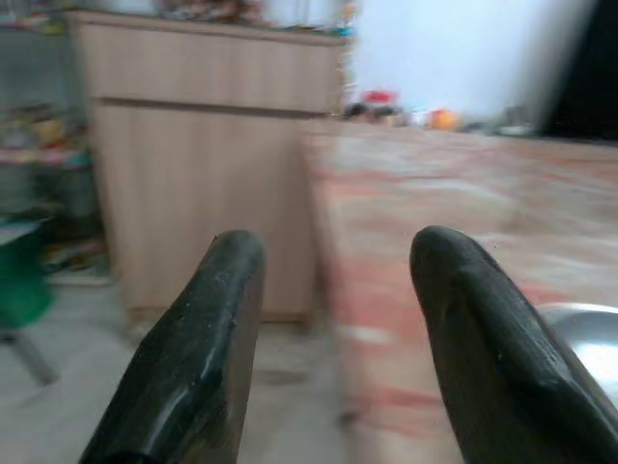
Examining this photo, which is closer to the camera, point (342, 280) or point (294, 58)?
point (342, 280)

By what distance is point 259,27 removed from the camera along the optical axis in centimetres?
87.3

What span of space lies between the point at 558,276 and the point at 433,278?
0.305 metres

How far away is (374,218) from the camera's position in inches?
16.13

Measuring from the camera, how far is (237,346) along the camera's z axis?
6.5 cm

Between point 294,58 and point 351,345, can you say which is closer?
point 351,345

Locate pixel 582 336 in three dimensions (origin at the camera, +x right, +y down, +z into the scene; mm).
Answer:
(169, 67, 242)

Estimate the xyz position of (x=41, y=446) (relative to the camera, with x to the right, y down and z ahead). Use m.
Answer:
(-0.613, 0.491, 0.874)

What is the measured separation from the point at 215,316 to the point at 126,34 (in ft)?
3.255

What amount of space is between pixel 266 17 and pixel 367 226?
0.976 metres

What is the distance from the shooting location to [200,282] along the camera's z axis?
0.240 feet

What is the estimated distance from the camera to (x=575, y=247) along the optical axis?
39.2 centimetres

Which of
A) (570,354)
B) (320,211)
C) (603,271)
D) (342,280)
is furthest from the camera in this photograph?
(320,211)

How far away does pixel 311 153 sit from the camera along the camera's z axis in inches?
25.17

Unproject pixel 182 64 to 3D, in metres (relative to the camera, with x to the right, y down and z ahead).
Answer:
(-0.296, -0.377, 0.889)

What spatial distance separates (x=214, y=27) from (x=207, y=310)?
942 mm

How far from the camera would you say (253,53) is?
2.912ft

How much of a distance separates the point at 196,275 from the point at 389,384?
6.56 inches

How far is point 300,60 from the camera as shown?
90.0 centimetres

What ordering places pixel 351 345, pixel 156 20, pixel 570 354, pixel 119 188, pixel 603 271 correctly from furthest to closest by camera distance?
pixel 119 188 > pixel 156 20 > pixel 603 271 > pixel 351 345 > pixel 570 354

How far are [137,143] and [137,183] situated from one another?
10.6 cm

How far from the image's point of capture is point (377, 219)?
0.408 meters

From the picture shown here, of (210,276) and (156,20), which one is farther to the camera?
(156,20)
